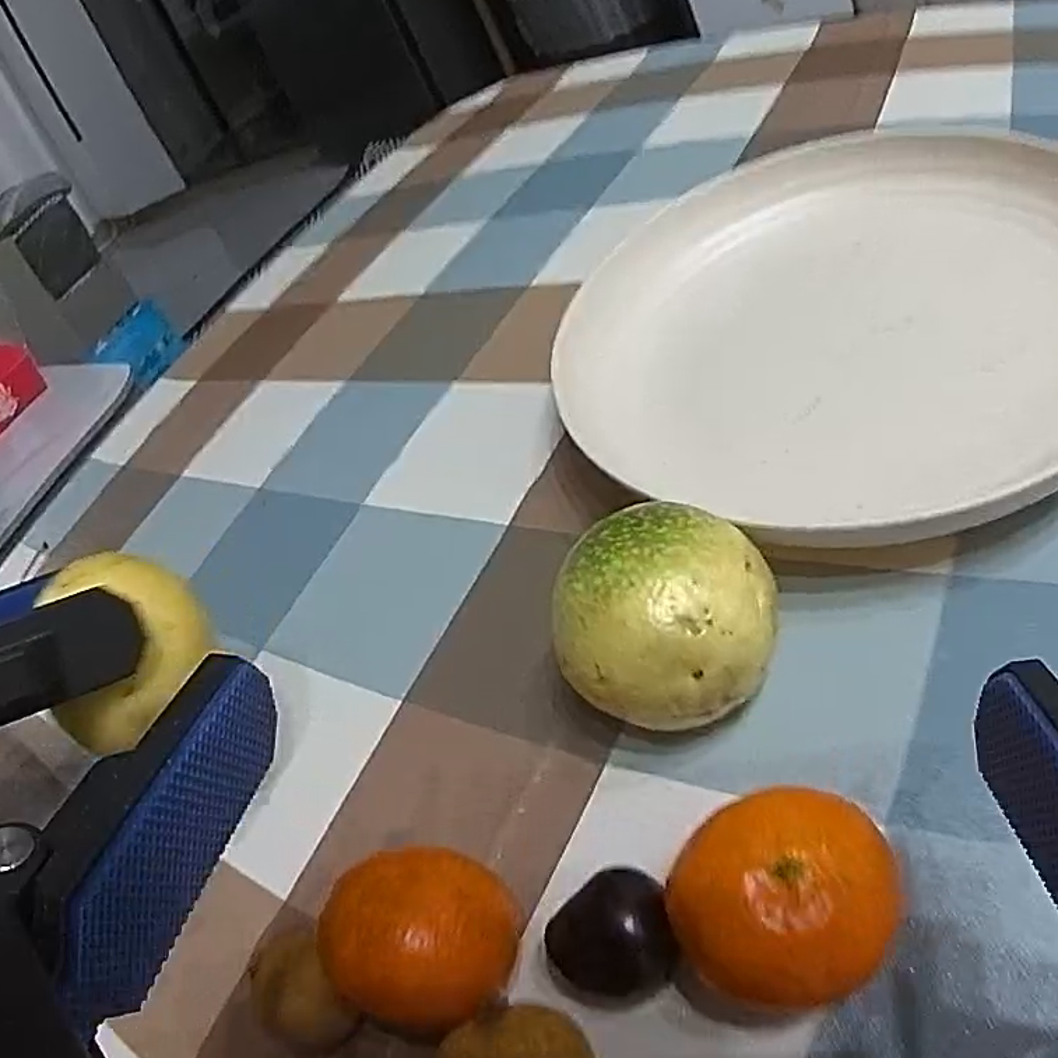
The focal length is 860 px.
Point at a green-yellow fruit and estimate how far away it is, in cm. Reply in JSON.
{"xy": [664, 601], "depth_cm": 16.2}
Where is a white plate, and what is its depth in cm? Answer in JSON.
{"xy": [874, 337], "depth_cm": 26.1}
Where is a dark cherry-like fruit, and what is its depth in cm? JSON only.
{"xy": [610, 942], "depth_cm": 13.6}
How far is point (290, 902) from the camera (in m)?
0.182
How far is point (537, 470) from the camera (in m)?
0.276
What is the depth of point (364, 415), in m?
0.341
